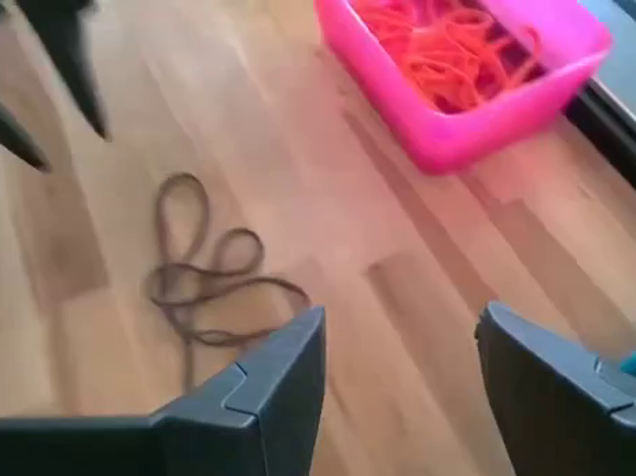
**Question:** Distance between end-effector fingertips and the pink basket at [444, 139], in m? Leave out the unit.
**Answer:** 0.162

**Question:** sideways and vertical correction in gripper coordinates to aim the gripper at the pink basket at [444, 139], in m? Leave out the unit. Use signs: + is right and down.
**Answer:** 0.032, -0.025

